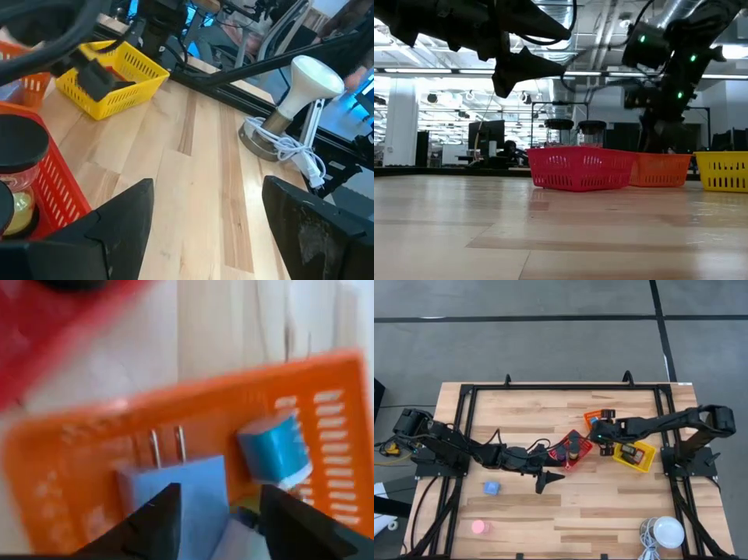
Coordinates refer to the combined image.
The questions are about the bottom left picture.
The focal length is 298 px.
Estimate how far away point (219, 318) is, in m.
0.173
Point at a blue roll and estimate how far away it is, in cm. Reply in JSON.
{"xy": [274, 448], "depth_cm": 15.2}
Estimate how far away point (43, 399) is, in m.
0.130
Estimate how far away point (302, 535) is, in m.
0.073
